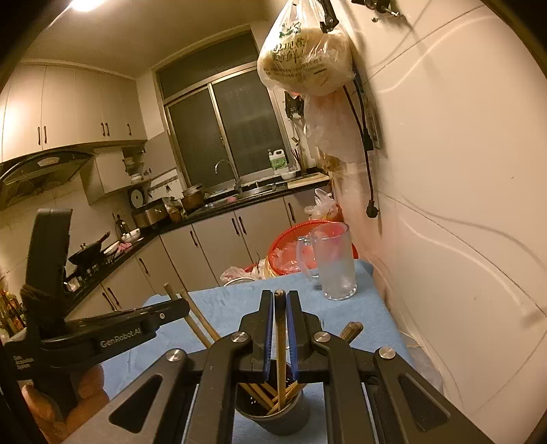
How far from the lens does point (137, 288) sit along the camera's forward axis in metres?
1.204

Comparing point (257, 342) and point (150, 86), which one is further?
point (150, 86)

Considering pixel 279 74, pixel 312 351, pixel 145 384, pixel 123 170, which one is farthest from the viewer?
pixel 123 170

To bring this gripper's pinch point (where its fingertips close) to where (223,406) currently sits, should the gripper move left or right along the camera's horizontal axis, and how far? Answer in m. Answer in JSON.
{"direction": "left", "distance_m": 0.017}

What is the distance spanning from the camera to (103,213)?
1.447 metres

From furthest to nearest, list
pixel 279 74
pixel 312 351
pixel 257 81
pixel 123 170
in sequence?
pixel 257 81 > pixel 123 170 > pixel 279 74 > pixel 312 351

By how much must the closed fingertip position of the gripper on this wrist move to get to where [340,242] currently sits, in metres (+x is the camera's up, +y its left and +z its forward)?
(0.034, -0.115, 0.244)

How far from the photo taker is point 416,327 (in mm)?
412

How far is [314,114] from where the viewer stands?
522mm

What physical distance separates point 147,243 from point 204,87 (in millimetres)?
1604

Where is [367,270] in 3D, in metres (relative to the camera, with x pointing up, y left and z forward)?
(-0.078, -0.237, 0.512)

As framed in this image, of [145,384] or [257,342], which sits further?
[257,342]

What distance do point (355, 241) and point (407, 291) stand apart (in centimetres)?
57.6

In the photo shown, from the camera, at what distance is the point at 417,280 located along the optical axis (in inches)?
15.63

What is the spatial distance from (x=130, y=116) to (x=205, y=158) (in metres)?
0.980

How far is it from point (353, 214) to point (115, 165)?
1.910 meters

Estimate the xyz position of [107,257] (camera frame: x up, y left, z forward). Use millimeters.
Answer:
(-124, 1284, 1214)

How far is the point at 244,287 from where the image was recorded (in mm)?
567

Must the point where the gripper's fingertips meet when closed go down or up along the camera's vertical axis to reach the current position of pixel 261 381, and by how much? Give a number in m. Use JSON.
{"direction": "down", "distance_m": 0.017}

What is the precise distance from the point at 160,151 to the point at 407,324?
7.734ft

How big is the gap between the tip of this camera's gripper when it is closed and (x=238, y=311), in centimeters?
38.2

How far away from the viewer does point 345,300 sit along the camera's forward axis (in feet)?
1.358

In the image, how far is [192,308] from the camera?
0.643 ft

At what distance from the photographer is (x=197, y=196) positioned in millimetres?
1827

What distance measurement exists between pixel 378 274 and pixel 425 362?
427mm

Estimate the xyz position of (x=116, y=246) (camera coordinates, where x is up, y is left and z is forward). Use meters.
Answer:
(-0.046, 1.302, 1.338)

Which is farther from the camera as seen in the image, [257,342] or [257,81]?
[257,81]
